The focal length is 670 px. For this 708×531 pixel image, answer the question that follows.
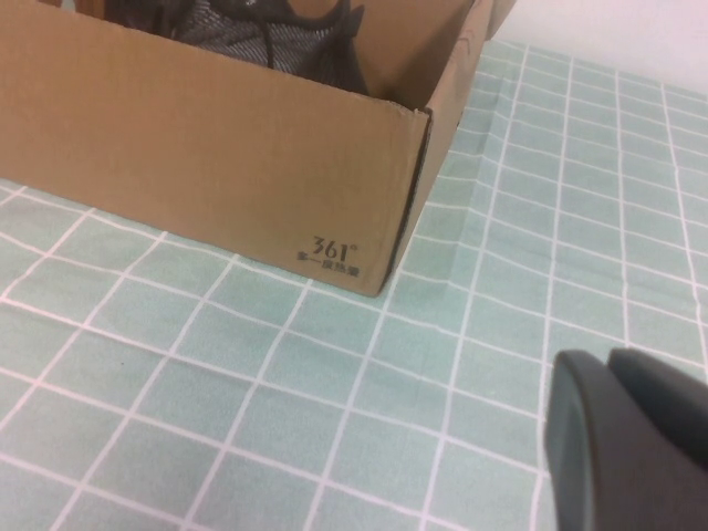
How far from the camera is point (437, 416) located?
0.35 m

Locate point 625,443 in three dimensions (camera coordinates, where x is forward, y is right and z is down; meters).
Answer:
(0.071, 0.029, 0.017)

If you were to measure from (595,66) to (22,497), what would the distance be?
25.61 inches

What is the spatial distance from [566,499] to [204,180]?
0.950 ft

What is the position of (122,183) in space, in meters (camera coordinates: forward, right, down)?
(0.380, -0.129, -0.055)

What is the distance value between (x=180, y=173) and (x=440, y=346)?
17.3 centimetres

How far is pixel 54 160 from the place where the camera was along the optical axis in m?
0.39

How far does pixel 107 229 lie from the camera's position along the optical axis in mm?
416

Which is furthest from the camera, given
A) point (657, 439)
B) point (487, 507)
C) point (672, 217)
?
point (672, 217)

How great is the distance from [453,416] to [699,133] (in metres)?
0.44

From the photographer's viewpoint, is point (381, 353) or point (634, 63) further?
point (634, 63)

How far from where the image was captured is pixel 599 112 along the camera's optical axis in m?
0.63

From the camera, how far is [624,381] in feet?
0.32

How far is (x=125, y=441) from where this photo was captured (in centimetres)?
31.4

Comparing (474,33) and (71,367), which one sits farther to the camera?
(474,33)

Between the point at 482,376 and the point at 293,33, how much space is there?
268 mm

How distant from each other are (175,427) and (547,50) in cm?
56.3

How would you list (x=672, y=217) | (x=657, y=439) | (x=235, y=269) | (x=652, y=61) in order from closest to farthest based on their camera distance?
(x=657, y=439)
(x=235, y=269)
(x=672, y=217)
(x=652, y=61)

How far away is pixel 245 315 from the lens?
14.99 inches

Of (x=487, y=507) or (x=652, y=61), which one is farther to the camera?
(x=652, y=61)

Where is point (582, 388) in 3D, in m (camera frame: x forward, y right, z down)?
(0.097, 0.033, 0.016)

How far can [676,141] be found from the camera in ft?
2.00

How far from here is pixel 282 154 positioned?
331mm
